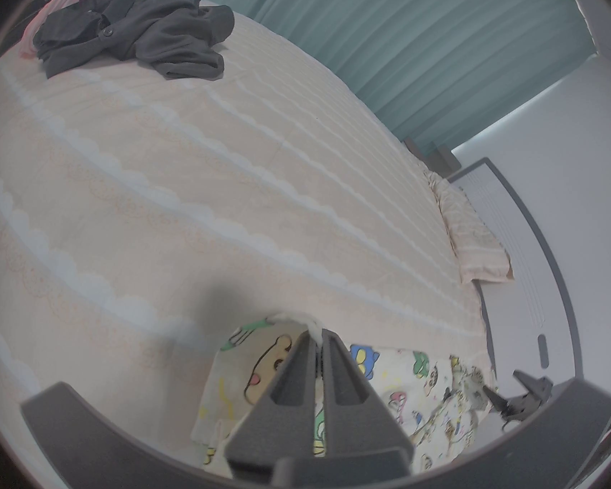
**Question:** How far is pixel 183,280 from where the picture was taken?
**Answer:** about 4.1 inches

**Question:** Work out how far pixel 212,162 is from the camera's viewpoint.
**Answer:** about 5.9 inches

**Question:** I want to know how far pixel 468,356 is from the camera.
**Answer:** about 14.1 inches

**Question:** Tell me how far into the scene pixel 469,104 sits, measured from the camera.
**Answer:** about 33.7 inches

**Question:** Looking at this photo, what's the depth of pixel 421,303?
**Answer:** about 10.8 inches

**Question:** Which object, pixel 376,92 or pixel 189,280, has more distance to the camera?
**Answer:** pixel 376,92

